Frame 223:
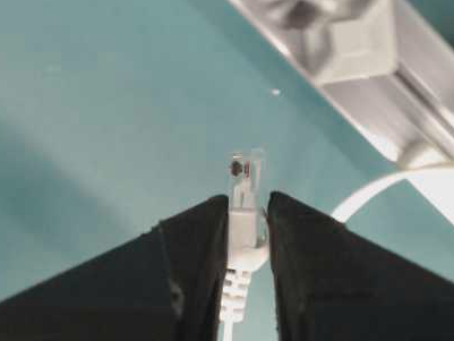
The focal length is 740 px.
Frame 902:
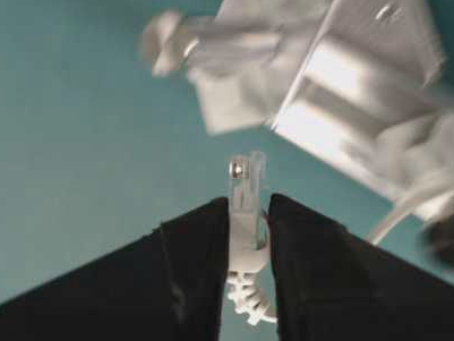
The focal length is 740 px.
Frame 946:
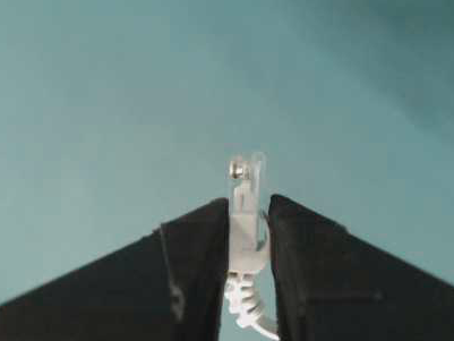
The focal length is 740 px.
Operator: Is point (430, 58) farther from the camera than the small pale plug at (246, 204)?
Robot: yes
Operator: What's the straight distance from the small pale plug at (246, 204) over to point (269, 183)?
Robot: about 86 mm
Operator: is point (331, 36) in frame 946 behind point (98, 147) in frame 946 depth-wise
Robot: no
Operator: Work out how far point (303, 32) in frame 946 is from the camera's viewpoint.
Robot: about 233 mm
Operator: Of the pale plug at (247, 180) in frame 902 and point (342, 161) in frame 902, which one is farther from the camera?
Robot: point (342, 161) in frame 902
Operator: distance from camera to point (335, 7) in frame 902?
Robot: about 191 mm
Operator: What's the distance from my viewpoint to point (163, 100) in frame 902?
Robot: about 256 mm
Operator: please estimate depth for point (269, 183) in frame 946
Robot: about 244 mm
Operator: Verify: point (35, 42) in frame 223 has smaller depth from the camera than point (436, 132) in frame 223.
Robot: no
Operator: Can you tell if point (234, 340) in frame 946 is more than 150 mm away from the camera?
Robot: yes
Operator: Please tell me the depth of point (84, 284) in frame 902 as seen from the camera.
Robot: about 94 mm
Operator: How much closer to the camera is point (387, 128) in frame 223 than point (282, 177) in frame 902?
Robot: 54 mm
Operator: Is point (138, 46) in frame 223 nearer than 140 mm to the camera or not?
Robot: no
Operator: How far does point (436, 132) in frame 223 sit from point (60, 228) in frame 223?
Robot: about 119 mm
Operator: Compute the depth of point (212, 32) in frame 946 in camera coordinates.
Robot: about 251 mm
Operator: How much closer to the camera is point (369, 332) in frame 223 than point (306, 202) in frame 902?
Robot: 155 mm
